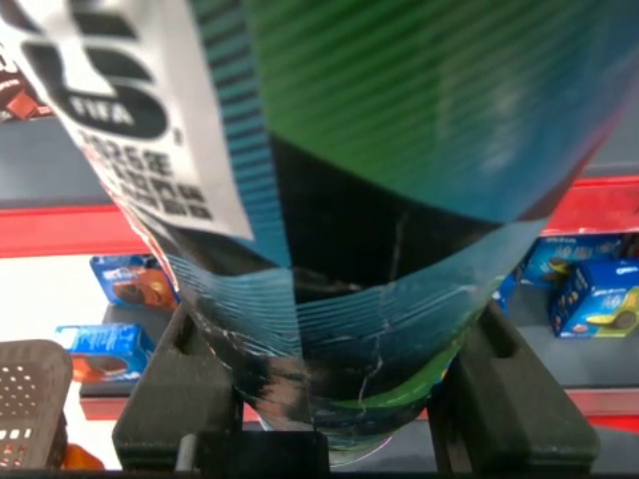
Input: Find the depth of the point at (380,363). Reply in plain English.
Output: Its depth is about 6.1 cm.
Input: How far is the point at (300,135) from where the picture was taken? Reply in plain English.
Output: It's roughly 3.3 cm from the lens.
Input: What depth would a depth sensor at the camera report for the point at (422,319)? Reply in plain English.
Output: Approximately 5.5 cm.
